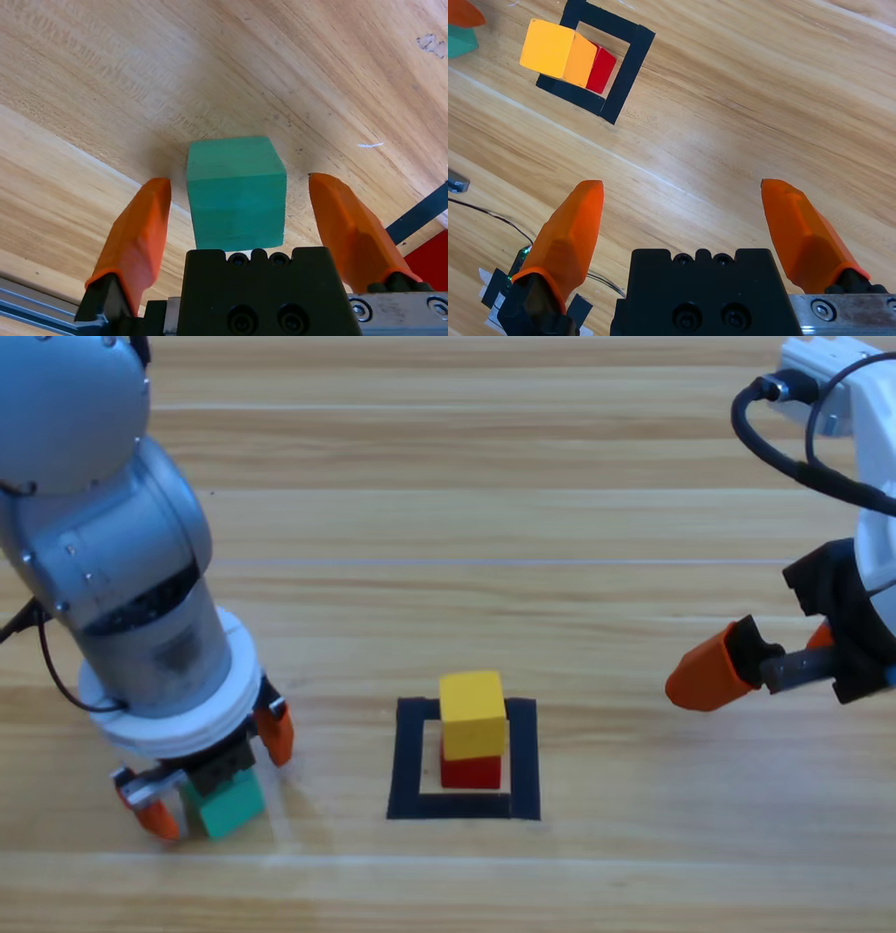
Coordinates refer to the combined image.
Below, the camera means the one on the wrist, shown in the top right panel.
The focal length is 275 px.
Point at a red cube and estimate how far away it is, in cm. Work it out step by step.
Pixel: (603, 69)
Opposite edges: (596, 93), (606, 50)
Size in pixels = √((606 - 596)² + (93 - 50)²) = 44 px
Real size ≈ 4.2 cm
Distance from the camera = focal length · real size / size in pixels = 275 · 4.2 / 44 = 26.2 cm
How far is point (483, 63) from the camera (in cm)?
31.1
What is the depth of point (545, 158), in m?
0.313
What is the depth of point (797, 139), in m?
0.266
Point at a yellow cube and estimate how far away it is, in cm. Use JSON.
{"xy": [553, 51], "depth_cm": 21.1}
